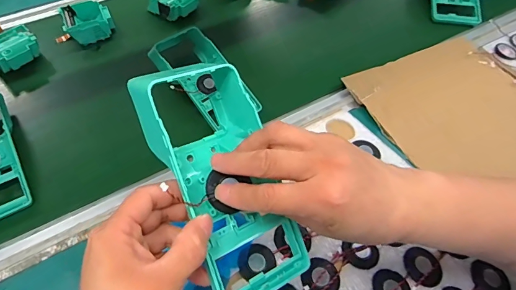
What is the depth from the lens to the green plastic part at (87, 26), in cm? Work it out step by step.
Edge pixels: (62, 30), (111, 16)
True size across the view ≈ 8.8 cm
Size in the image = √((111 − 62)² + (30 − 16)²) = 51 px
Focal length ≈ 380 px
Depth = focal length × true size ÷ size in the image = 380 × 8.8 ÷ 51 = 65.6 cm
